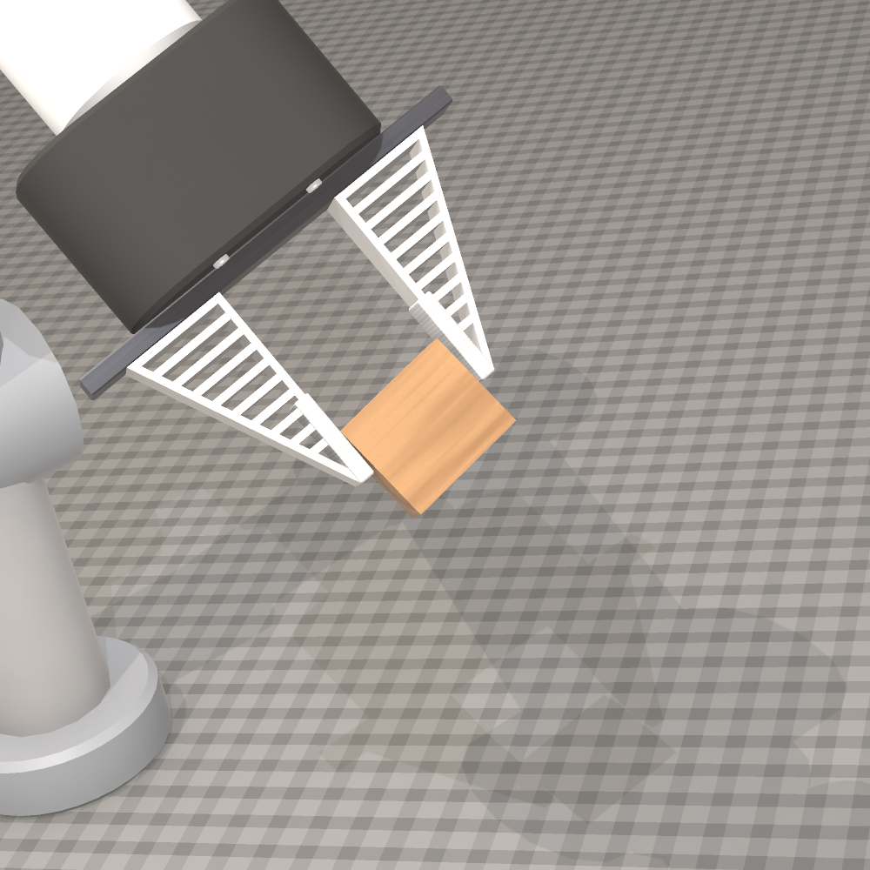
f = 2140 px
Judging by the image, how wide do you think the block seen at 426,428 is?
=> 41 mm
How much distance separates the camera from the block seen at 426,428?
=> 610 mm
